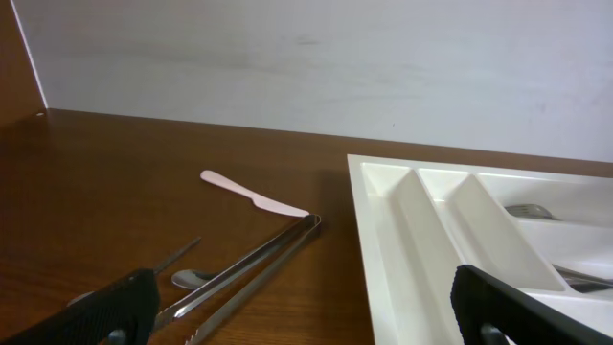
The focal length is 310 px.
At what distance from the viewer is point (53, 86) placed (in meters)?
0.622

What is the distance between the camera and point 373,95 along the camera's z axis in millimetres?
590

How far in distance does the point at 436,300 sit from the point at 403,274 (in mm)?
39

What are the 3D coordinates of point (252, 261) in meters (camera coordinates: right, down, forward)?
(-0.057, 0.090, 0.318)

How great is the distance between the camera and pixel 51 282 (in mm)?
278

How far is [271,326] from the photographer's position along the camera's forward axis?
0.850 feet

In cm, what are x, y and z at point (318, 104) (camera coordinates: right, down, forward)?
(2.0, -13.3, 60.6)

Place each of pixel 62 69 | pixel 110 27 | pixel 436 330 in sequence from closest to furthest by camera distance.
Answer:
pixel 436 330 < pixel 110 27 < pixel 62 69

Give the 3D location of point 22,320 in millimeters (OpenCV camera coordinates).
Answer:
(-228, 117, 246)

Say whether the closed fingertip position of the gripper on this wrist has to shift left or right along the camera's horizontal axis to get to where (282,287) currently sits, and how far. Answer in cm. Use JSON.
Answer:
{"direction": "left", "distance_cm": 2.4}

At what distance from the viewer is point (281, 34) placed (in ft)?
1.809

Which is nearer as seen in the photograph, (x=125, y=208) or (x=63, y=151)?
(x=125, y=208)

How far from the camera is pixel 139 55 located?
58.2 centimetres

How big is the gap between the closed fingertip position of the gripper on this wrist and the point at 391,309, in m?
0.155

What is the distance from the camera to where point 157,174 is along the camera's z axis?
17.67 inches

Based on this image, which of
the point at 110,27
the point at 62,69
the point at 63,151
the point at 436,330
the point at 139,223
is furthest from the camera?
the point at 62,69

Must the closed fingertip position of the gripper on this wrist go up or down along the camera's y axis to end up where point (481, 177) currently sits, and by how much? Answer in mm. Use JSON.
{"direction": "up", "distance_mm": 28}

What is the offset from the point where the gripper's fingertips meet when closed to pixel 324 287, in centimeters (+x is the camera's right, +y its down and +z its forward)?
(1.7, 7.6, 20.5)

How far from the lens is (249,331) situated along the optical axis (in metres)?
0.254

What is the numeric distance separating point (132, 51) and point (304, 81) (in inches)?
12.91

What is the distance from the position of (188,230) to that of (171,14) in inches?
16.16

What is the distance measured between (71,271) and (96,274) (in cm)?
2.4

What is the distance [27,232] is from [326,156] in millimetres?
406

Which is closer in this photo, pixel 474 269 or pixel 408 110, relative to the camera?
pixel 474 269

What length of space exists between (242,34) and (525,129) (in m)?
0.567

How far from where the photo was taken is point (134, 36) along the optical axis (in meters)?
0.567

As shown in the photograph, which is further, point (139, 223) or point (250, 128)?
point (250, 128)
